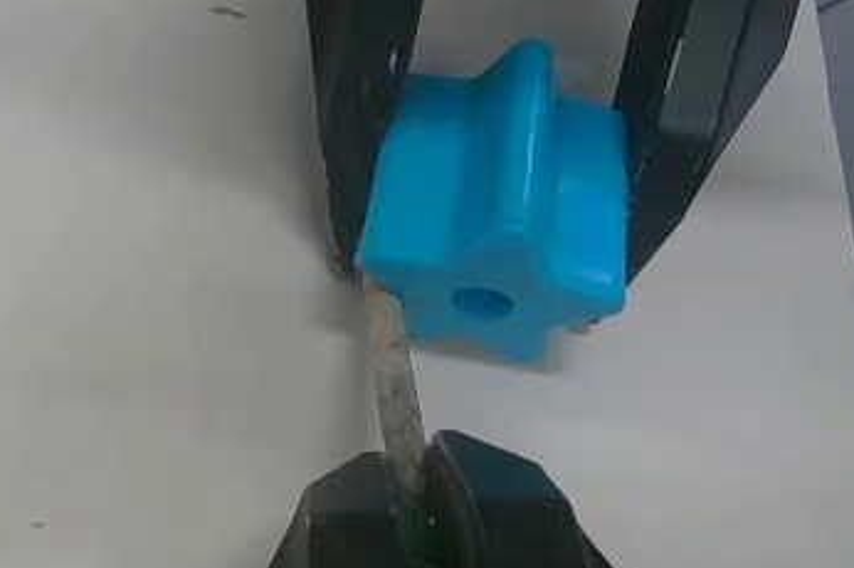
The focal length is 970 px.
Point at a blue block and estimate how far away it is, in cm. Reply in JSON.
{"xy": [494, 225], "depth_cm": 11.2}
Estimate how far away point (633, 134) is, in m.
0.124
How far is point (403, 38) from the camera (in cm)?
12.0
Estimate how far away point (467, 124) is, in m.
0.123
